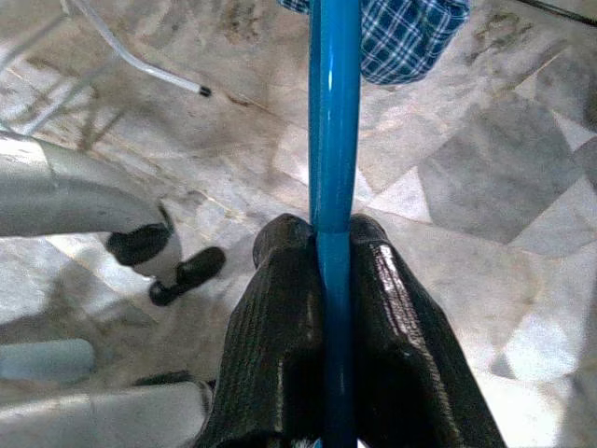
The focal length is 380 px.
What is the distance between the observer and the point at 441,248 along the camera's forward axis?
0.871 m

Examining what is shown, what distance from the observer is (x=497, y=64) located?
104.6cm

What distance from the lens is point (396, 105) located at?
100.0 centimetres

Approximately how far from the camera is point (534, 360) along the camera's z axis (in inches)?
30.90

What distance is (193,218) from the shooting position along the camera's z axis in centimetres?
88.9

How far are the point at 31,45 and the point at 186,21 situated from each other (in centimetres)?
45.3

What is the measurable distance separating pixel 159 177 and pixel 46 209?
0.590 meters

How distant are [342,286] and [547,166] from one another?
1.080 metres

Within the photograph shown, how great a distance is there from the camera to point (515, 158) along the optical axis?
0.952 meters

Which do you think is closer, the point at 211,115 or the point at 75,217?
the point at 75,217

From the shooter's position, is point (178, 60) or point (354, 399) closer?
point (354, 399)

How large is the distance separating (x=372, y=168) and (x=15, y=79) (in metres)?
1.019

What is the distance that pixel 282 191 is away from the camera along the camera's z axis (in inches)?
35.81

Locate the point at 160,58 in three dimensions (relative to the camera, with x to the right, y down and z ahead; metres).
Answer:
(-0.392, -0.461, 1.058)

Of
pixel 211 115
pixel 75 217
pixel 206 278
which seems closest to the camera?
pixel 75 217

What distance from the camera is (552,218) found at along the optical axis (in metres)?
0.900

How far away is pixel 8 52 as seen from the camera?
1.085 m

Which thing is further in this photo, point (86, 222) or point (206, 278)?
point (206, 278)

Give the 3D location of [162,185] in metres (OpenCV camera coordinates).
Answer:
(-0.335, -0.088, 0.920)

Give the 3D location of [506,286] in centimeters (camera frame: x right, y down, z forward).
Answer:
(46.6, 14.5, 84.4)

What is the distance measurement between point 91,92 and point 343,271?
117.0 cm

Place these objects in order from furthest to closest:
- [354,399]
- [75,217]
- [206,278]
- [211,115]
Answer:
[211,115], [206,278], [75,217], [354,399]
